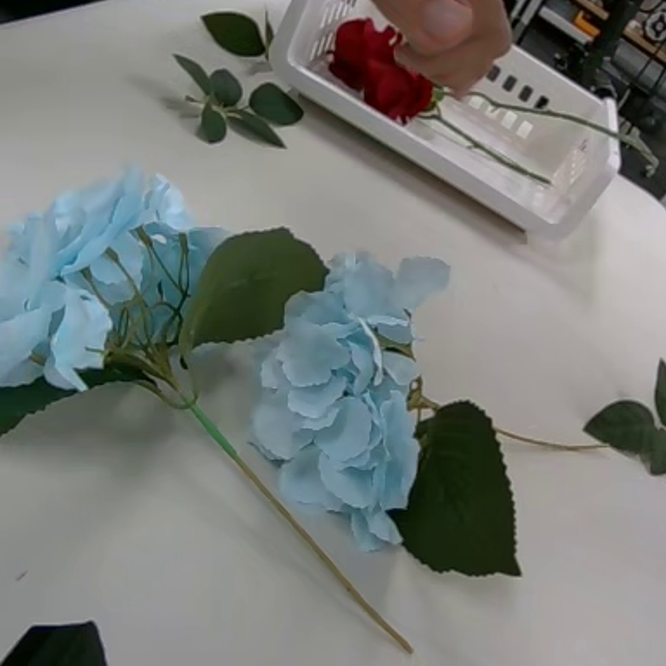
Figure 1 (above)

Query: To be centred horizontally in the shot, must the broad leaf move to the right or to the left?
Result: Left
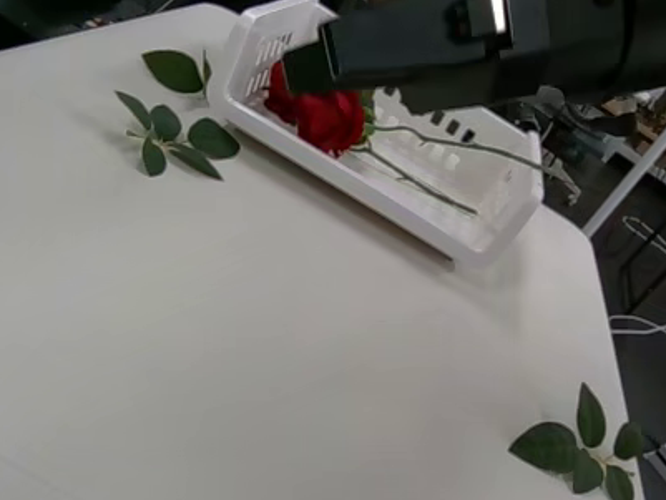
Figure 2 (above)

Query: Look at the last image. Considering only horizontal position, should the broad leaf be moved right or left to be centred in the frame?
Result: Right
